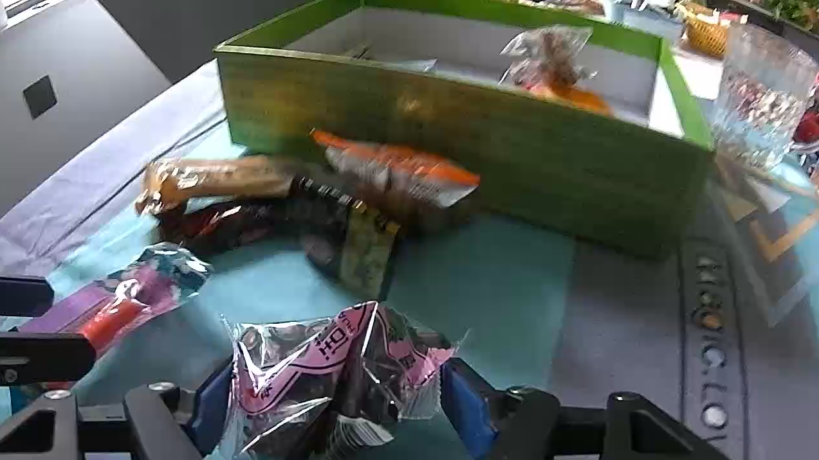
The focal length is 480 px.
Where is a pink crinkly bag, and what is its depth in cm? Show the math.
Position in the image: (336, 382)
Edge pixels: (323, 317), (347, 449)
Apparent size = sqrt((347 - 323)**2 + (449 - 317)**2) = 134 px
Actual size ~ 3.7 cm
Distance = focal length * actual size / apparent size = 480 * 3.7 / 134 = 13.3 cm
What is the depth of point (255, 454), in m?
0.116
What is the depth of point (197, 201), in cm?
24.4
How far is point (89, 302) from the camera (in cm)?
18.3
